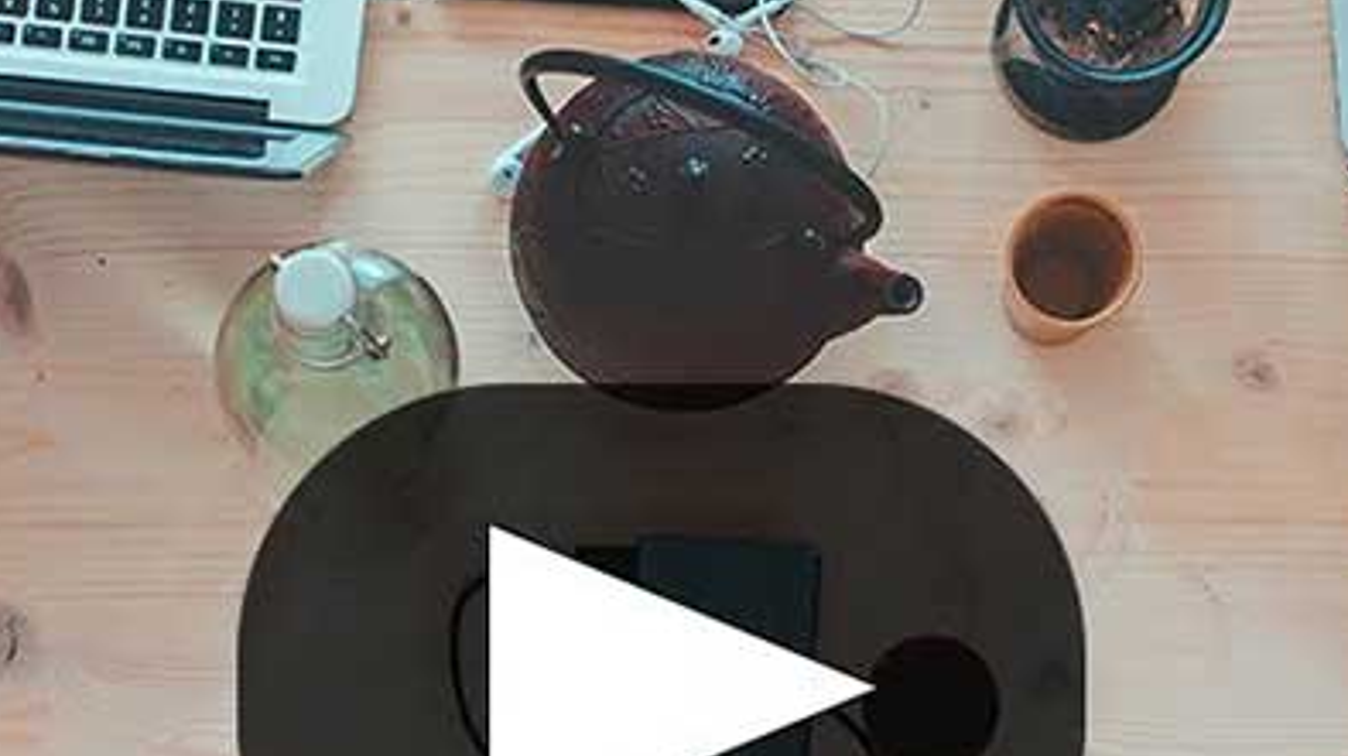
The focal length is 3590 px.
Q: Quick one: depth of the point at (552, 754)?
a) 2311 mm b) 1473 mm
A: b
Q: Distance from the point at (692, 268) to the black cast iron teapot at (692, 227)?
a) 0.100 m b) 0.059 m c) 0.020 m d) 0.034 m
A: c
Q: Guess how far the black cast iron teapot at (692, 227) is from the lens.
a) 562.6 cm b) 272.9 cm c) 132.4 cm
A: c
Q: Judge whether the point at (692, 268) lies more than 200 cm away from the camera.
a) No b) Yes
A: a
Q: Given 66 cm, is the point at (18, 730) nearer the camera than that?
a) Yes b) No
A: b
